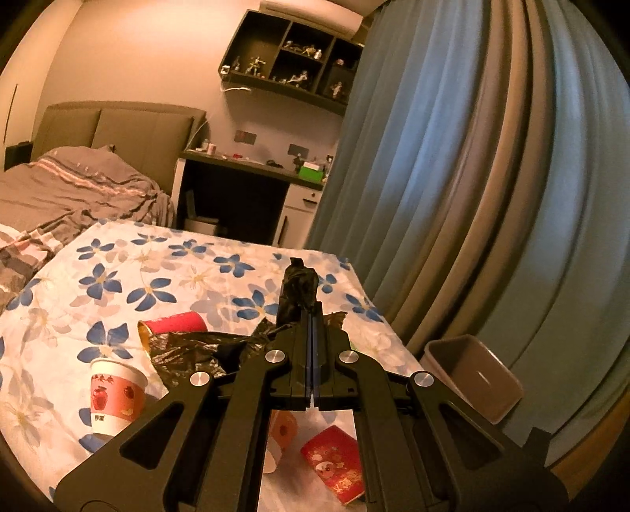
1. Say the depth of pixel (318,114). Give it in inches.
71.8 in
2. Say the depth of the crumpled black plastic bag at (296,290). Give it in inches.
4.7 in
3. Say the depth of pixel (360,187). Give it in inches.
43.1 in
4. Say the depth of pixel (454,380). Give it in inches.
19.8 in
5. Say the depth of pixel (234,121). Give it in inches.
65.8 in
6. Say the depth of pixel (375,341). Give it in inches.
18.1 in
